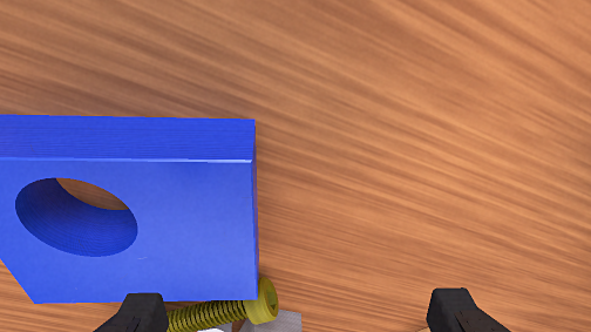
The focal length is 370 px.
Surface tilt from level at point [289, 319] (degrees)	90
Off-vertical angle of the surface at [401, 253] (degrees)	90
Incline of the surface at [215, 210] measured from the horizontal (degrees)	0
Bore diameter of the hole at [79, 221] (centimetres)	3.2
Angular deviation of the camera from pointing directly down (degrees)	37
